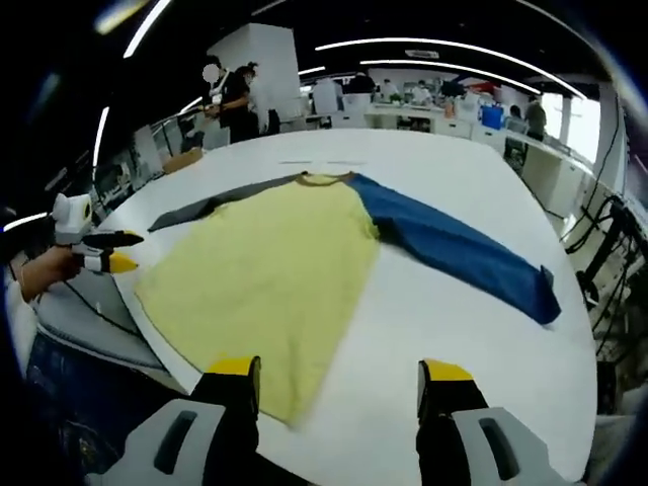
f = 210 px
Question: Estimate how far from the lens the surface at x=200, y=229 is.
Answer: 363 mm

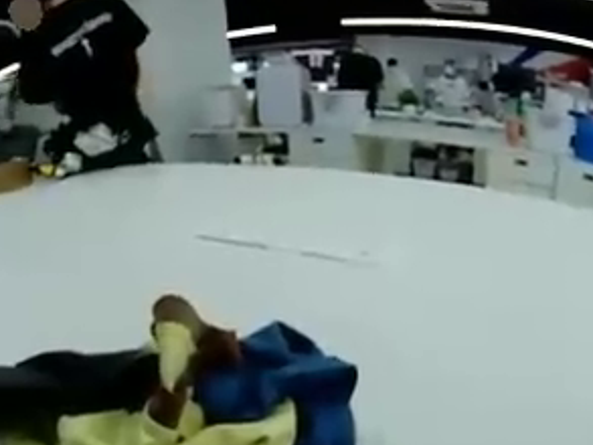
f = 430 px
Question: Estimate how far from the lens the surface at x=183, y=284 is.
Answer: 486 mm

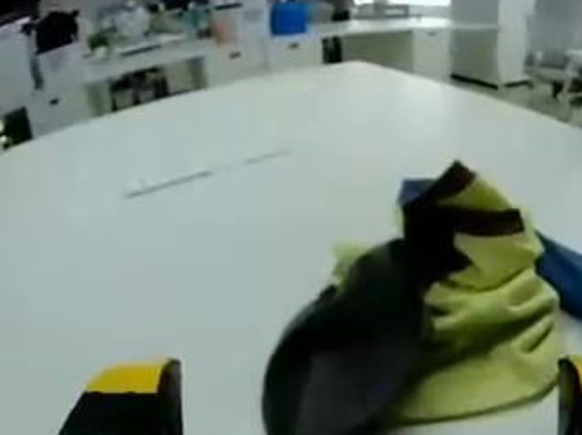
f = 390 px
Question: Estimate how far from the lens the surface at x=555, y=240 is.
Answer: 311 mm

